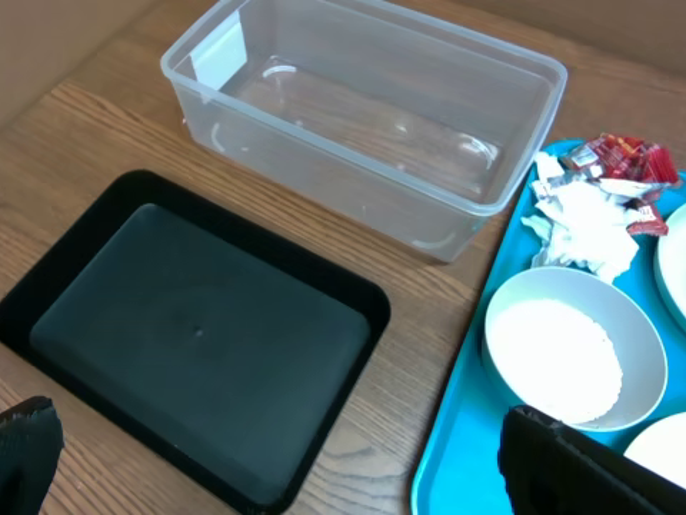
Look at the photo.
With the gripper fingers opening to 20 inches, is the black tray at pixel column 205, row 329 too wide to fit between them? no
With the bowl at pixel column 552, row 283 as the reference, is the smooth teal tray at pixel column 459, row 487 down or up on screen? down
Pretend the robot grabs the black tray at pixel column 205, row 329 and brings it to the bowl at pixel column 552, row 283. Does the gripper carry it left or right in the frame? right
